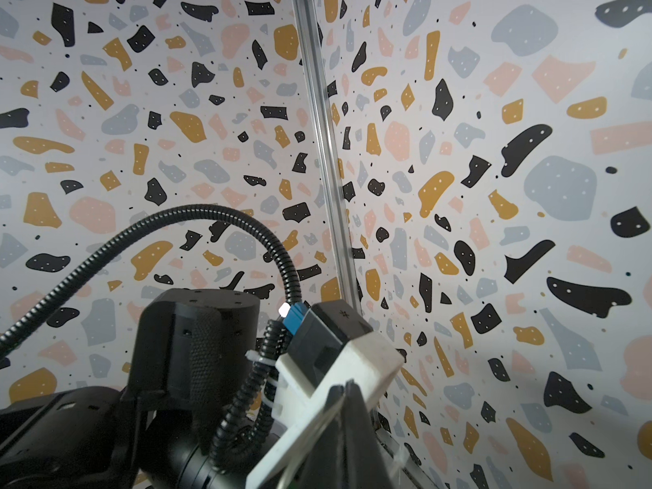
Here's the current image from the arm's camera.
<question>Between the spot at pixel (545, 232) and the spot at pixel (388, 215), which is further from where the shot was taken?</question>
<answer>the spot at pixel (388, 215)</answer>
<question>For this image, determine the depth of the spot at pixel (542, 255). Round it. Say it as you would aloud.</question>
<answer>twenty-six centimetres</answer>
<question>depth from camera for the spot at pixel (569, 195)
Round it. Say it as you would aloud.</question>
<answer>twenty-three centimetres</answer>
<question>What is the distance between the camera and the spot at pixel (176, 144)? Round it. Say it as you would aloud.</question>
<answer>fifty-one centimetres</answer>
<question>In this picture, how far from the camera is the spot at pixel (313, 61)? Round it. Say it as you would aloud.</question>
<answer>fifty-six centimetres</answer>
<question>distance camera the spot at pixel (598, 125)
Round it. Say it as you would aloud.</question>
<answer>twenty-one centimetres</answer>
<question>Please compute the straight-line distance between the spot at pixel (545, 232) and the spot at pixel (176, 144). Round it. Say it as you would aloud.</question>
<answer>fifty-seven centimetres</answer>
